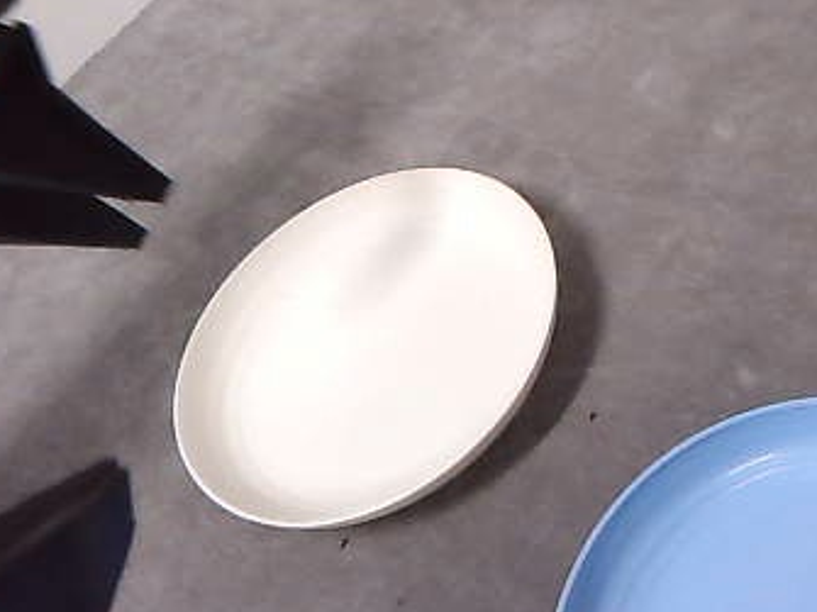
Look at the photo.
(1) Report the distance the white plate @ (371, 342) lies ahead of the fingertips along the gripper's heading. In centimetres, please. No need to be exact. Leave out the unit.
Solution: 38
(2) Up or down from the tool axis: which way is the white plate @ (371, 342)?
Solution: down
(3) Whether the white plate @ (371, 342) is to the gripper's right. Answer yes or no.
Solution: No
